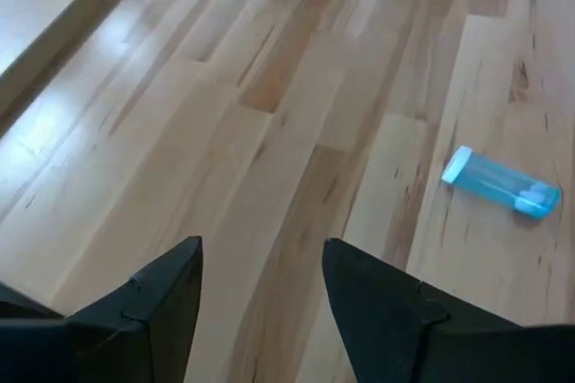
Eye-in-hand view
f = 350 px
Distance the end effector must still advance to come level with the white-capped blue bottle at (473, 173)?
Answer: Approximately 128 millimeters.
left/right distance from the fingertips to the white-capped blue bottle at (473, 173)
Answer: 150 millimeters to the right.
